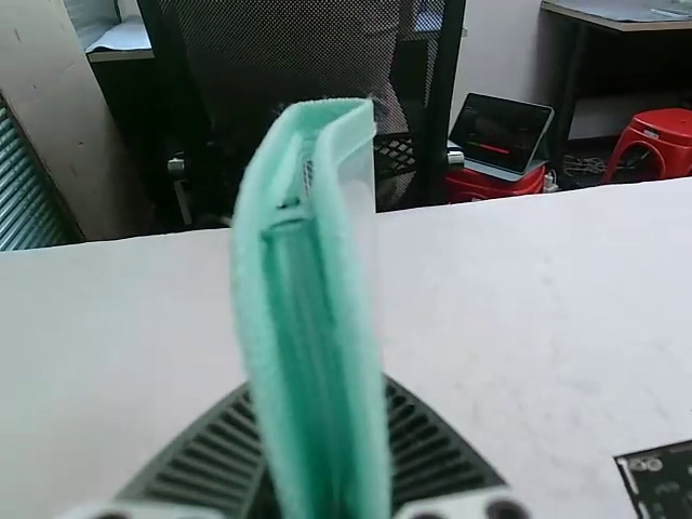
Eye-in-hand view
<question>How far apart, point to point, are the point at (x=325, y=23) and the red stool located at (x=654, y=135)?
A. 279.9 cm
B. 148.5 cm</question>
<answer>B</answer>
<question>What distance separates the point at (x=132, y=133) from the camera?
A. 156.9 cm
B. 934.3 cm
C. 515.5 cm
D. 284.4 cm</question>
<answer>A</answer>
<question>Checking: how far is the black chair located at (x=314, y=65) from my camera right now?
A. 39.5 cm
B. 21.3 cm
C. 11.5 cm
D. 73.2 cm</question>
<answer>D</answer>
